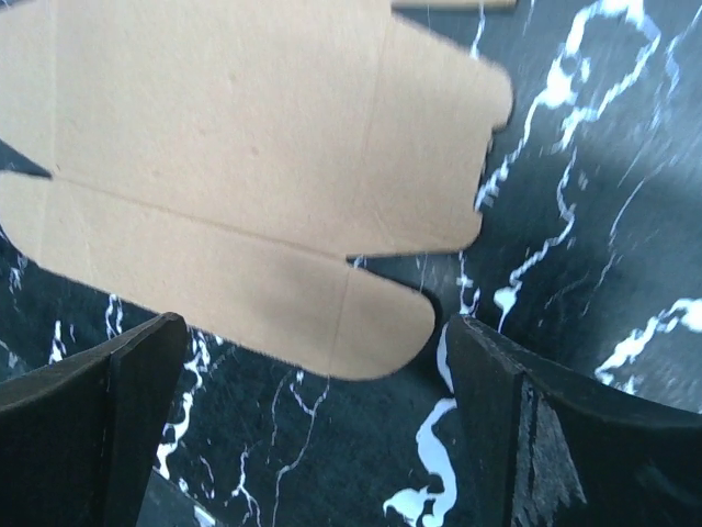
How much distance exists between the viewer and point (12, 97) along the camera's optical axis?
0.815 ft

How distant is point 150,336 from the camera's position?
119mm

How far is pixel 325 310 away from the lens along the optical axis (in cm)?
19.4

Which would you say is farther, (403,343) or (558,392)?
(403,343)

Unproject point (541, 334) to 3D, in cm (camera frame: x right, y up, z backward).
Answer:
(6.5, -2.4, -16.3)

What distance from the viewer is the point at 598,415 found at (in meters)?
0.067

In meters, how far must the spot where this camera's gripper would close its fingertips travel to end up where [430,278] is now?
0.051

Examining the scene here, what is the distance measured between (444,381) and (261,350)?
0.267 ft

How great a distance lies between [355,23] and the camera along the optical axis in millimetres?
169

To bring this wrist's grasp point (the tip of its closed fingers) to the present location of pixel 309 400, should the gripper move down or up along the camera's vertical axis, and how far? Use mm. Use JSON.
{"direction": "down", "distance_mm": 40}

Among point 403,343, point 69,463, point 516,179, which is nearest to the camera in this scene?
point 69,463

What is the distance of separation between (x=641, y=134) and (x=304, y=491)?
19.4cm

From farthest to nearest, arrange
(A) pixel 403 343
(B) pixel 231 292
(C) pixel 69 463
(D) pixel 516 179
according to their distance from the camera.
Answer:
(B) pixel 231 292, (A) pixel 403 343, (D) pixel 516 179, (C) pixel 69 463

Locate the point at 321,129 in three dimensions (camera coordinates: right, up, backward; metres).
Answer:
(-0.011, 0.051, -0.181)

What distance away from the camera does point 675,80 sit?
0.136 metres

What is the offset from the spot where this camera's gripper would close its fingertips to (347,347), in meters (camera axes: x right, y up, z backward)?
(0.010, -0.015, -0.045)

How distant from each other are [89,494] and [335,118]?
0.460ft

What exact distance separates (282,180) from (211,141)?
39 millimetres

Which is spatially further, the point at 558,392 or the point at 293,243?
the point at 293,243

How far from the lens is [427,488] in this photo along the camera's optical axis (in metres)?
0.192

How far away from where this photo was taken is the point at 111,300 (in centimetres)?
24.7

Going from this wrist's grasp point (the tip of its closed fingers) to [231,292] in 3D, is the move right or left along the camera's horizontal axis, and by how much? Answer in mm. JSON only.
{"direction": "left", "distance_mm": 41}

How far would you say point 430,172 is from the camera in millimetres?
167

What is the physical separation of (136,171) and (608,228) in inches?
7.80

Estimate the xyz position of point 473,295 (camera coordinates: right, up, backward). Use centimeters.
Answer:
(4.3, -1.1, -17.0)
